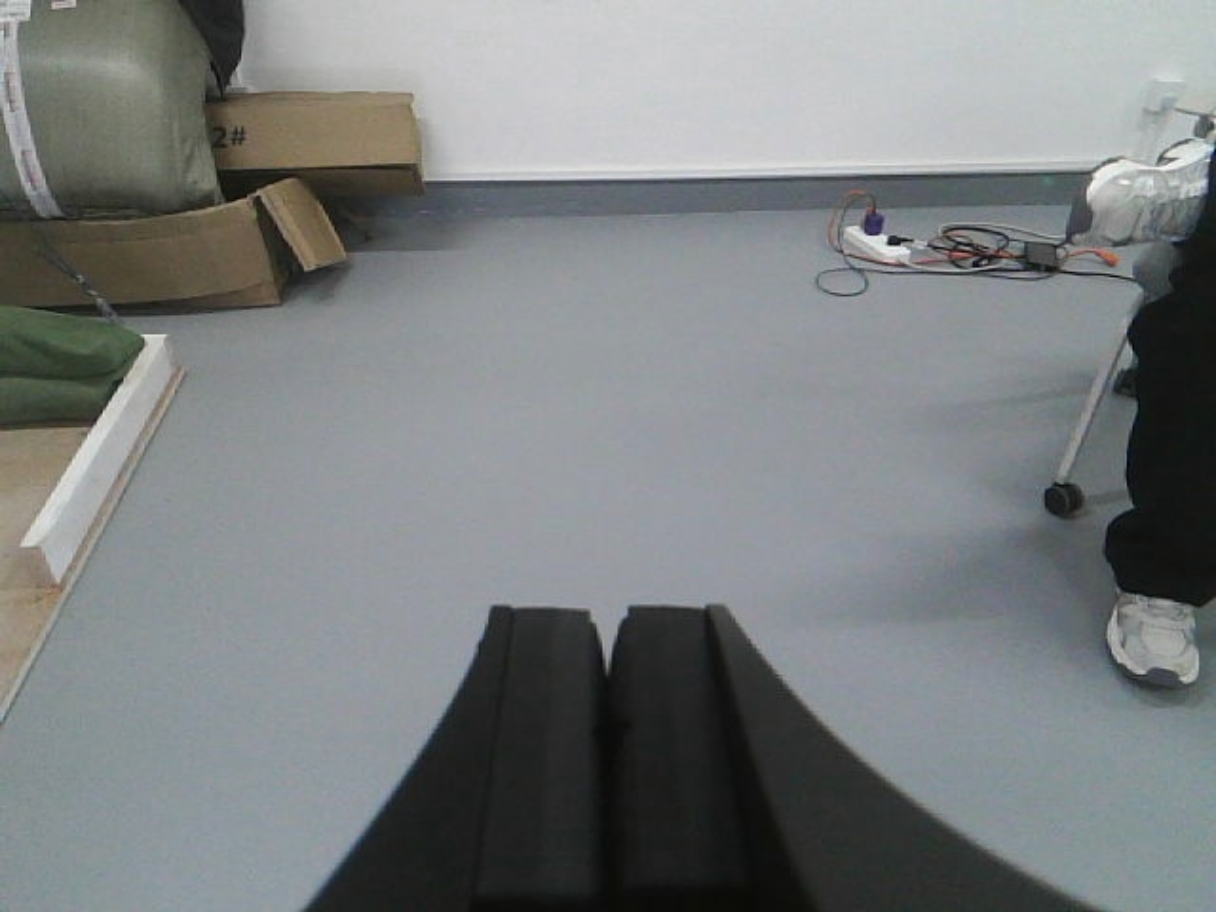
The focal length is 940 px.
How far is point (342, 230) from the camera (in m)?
2.628
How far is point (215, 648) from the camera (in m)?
1.337
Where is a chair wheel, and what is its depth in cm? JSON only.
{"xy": [1061, 498], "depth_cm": 161.2}
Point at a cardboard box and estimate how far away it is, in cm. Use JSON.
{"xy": [352, 143], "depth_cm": 232.3}
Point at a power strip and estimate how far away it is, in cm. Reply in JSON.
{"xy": [859, 246], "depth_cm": 257.3}
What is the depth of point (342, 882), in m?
0.079
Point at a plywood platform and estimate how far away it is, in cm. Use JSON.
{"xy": [65, 475], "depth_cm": 151.9}
